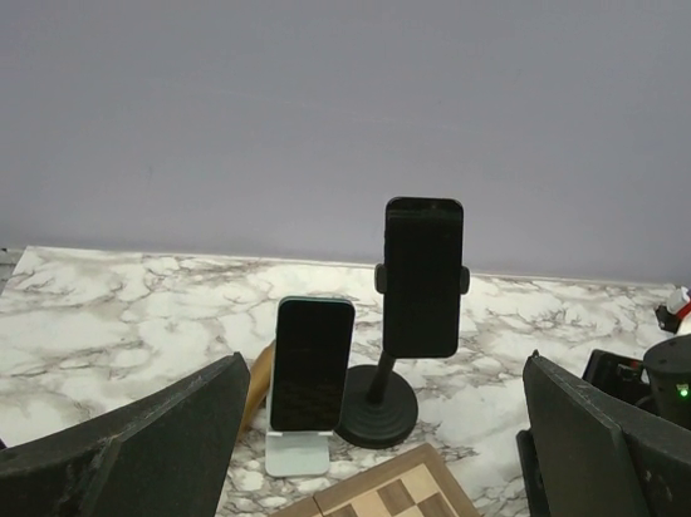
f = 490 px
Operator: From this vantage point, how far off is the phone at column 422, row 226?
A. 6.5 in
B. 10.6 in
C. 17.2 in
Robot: C.
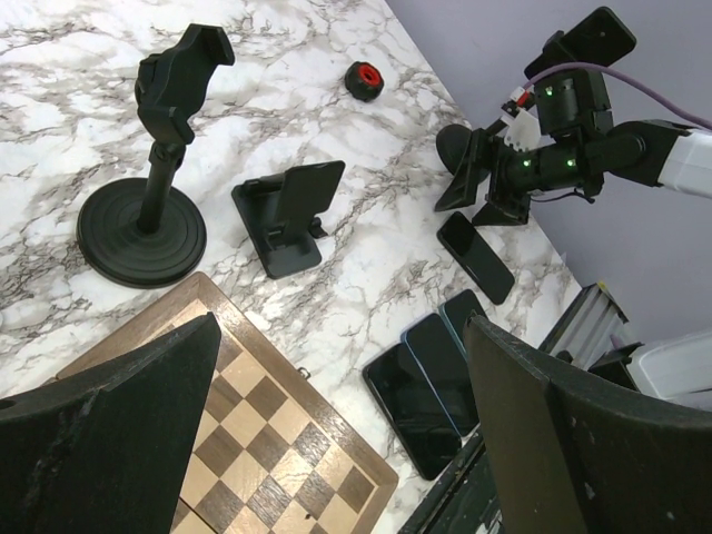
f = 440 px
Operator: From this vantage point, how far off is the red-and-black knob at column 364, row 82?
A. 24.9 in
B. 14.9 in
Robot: A.
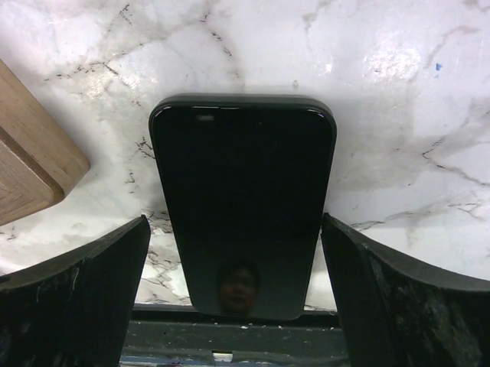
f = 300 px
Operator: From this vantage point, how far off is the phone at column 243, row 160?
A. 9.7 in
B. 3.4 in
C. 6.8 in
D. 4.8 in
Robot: D.
